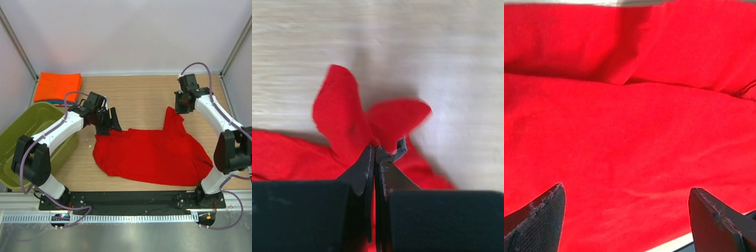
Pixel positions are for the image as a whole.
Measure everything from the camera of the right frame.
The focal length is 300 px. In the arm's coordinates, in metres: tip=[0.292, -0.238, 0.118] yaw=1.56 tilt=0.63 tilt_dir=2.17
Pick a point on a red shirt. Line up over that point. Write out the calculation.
Red shirt: at (619, 121)
Spot straight below the gripper: (565, 124)
Error right in the image ≈ 0.046 m
Error up in the image ≈ -0.011 m
Image right, in the arm's axes = (cos(yaw), sin(yaw)) = (cos(1.56), sin(1.56)) = (0.011, 1.000)
Image up, in the arm's axes = (-sin(yaw), cos(yaw)) = (-1.000, 0.011)
Move = error right × image right + error up × image up = 0.046 × (0.011, 1.000) + (-0.011) × (-1.000, 0.011) = (0.012, 0.046) m
Goal = tip + move = (0.292, -0.238) + (0.012, 0.046) = (0.304, -0.192) m
Length of the move = √(0.012² + 0.046²) = 0.048 m
Already lined up (within 0.02 m)? 0.048 ≥ 0.02, so no
